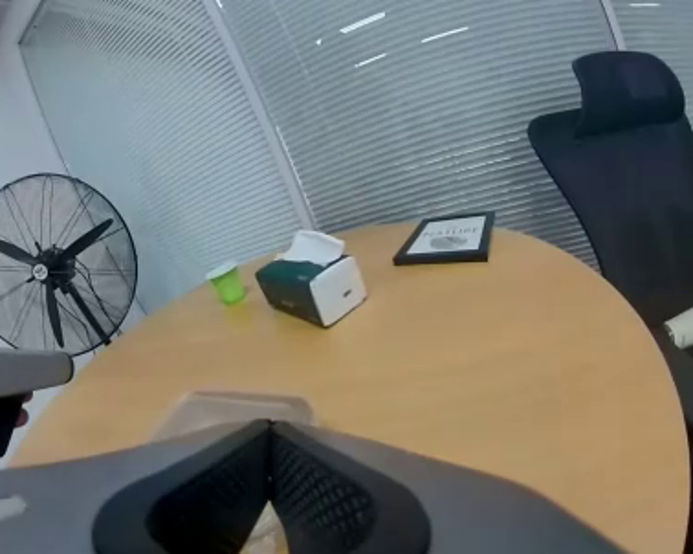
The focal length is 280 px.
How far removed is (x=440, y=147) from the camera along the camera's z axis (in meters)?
0.762

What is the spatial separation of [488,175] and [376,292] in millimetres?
594

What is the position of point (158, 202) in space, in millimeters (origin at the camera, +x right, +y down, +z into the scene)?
(-734, -312, 922)

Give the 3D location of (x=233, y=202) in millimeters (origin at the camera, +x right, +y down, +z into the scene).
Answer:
(-382, -265, 893)

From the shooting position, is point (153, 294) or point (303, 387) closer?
point (303, 387)

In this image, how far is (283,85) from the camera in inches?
28.40

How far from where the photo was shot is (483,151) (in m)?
0.749

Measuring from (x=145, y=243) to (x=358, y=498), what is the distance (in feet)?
4.320

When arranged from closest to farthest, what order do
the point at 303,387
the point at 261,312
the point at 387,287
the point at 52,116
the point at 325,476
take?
1. the point at 325,476
2. the point at 303,387
3. the point at 387,287
4. the point at 261,312
5. the point at 52,116

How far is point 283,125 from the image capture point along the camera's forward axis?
2.552 feet

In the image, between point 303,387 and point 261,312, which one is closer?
point 303,387

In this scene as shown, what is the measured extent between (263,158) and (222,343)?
0.644m

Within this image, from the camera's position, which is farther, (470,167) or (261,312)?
(470,167)

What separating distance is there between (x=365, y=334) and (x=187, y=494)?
294mm

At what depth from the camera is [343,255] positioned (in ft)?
1.262

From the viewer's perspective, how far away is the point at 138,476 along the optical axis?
0.157ft

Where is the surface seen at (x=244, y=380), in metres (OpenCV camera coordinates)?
(-0.122, 0.130, 0.312)

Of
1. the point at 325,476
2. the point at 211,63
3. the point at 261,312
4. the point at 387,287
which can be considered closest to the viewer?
the point at 325,476

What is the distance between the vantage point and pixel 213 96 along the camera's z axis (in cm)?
73.6

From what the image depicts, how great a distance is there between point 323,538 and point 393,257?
0.445 metres

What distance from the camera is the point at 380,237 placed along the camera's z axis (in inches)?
25.51

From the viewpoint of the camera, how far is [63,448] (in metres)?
0.228

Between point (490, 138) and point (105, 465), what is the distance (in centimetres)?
93.6
